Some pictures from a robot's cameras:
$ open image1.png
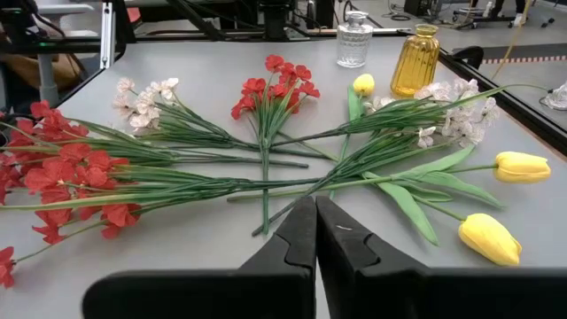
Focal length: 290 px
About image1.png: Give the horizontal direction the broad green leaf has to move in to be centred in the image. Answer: left
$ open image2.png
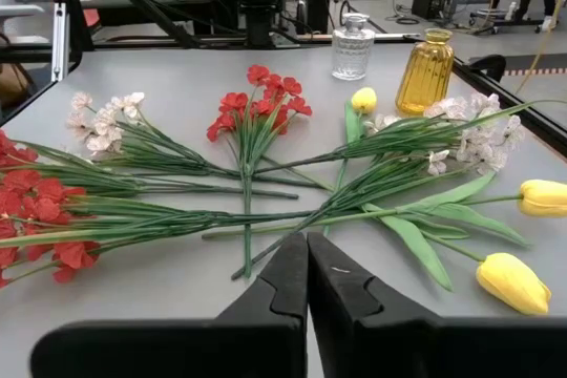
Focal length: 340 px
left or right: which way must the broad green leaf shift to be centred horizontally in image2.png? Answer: left
